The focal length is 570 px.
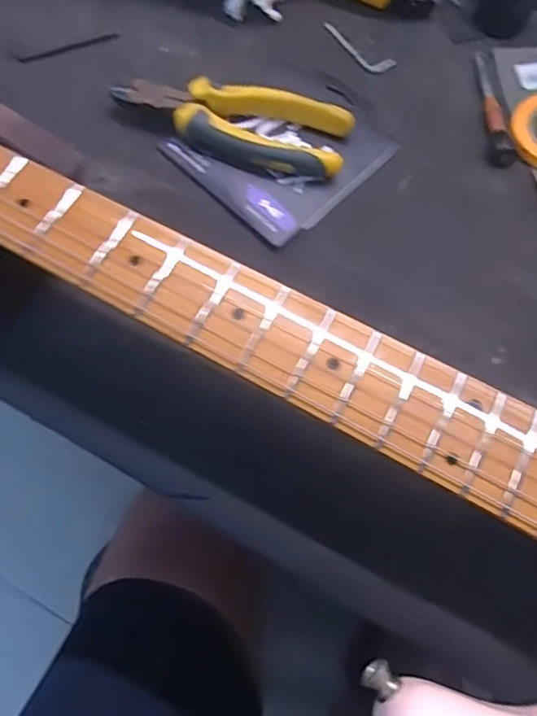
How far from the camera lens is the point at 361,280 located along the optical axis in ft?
1.124

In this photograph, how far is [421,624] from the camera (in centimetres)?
29.1

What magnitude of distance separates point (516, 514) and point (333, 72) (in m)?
0.317

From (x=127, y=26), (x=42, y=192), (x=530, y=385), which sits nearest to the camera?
(x=42, y=192)

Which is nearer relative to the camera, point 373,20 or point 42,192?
point 42,192

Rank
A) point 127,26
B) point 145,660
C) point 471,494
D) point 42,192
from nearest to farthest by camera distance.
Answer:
point 471,494
point 42,192
point 127,26
point 145,660

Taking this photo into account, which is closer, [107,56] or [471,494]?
[471,494]

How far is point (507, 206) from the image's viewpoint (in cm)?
36.4

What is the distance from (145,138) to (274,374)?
206 mm

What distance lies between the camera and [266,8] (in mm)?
405

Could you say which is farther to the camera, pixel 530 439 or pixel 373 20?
pixel 373 20

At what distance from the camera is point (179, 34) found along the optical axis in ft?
1.336

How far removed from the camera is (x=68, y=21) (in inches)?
15.88

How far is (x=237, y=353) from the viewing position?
252 mm

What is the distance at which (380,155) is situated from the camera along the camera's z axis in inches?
14.74

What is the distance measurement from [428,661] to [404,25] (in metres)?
0.416

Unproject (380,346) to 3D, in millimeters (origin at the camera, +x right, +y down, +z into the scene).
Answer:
(51, -5, 259)

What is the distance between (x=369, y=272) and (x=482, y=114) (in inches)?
5.74

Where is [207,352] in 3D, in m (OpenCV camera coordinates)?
(-0.027, -0.002, 0.252)

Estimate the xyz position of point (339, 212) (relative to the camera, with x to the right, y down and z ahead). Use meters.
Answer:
(0.045, -0.091, 0.357)

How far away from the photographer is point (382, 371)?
25.3cm

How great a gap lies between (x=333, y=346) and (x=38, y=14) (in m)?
0.342

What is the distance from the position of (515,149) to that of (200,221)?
0.211m
